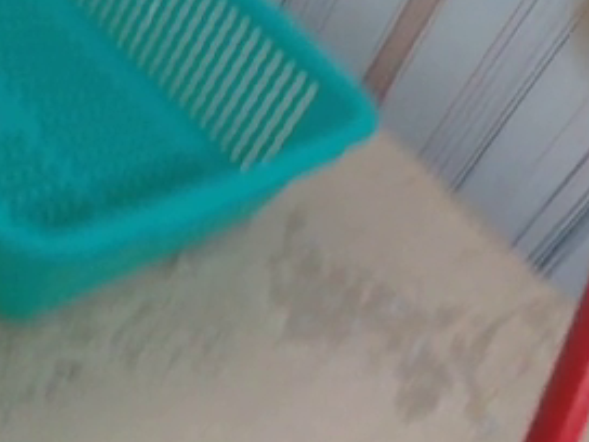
(1) Depth to pixel (5, 235), please.
Solution: Roughly 36 centimetres.
(2) Which object, pixel (338, 124) or pixel (481, 202), has more distance to the camera?
Solution: That's pixel (481, 202).
(3) Pixel (48, 89) farther than pixel (200, 193) by?
Solution: Depth difference is 16 centimetres.
(4) How far do you reckon pixel (5, 235) is from pixel (57, 59)?
Solution: Best guess: 28 centimetres.
(5) In terms of distance to the camera, which is greater: pixel (358, 70) or pixel (57, 59)?
Solution: It's pixel (358, 70).
(6) Estimate the real-world distance between pixel (200, 193) and pixel (338, 124).
Solution: Best guess: 15 centimetres.
